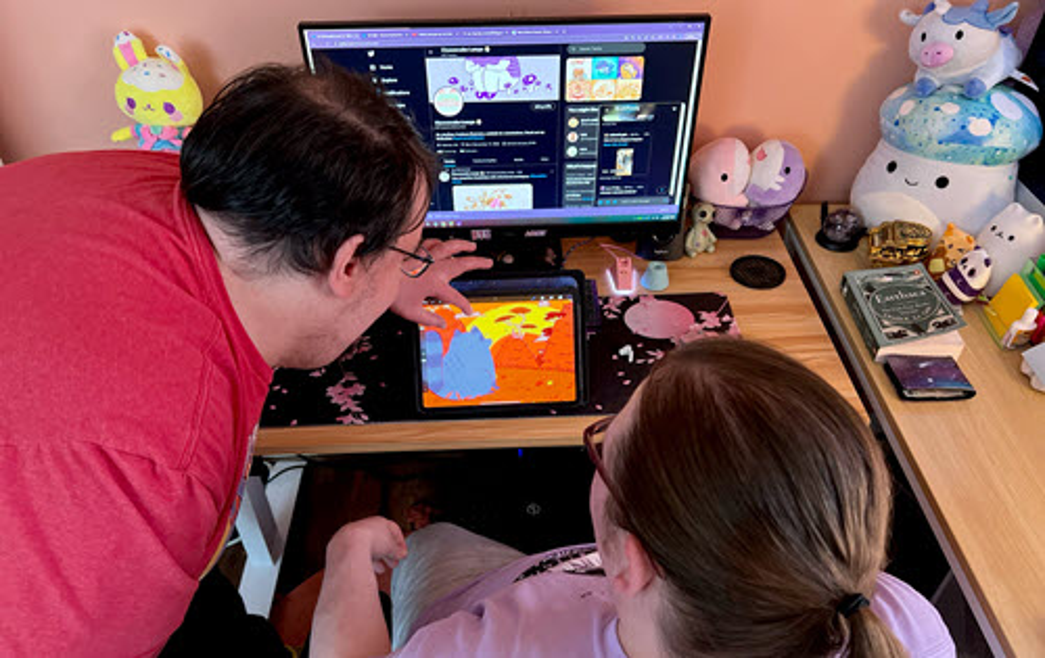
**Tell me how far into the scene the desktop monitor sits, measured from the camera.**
1.35 m

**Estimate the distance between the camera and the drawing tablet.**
1.35 m

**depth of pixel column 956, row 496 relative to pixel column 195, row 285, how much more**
0.20 m

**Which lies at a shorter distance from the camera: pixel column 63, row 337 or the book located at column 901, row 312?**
Pixel column 63, row 337

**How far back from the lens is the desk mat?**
1.39 m

